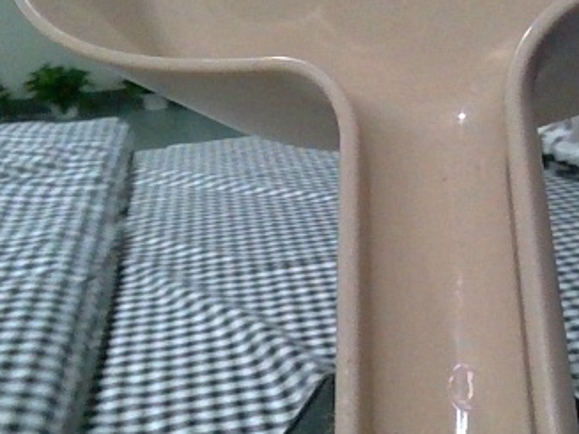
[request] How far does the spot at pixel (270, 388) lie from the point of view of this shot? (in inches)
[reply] 25.4 in
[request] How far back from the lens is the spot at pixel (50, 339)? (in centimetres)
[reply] 66.3 cm
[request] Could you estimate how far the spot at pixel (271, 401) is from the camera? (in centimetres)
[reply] 62.8 cm
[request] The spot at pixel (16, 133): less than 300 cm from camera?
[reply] Yes
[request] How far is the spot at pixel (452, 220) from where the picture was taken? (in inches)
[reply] 4.0 in
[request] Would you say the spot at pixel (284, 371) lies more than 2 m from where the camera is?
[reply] No
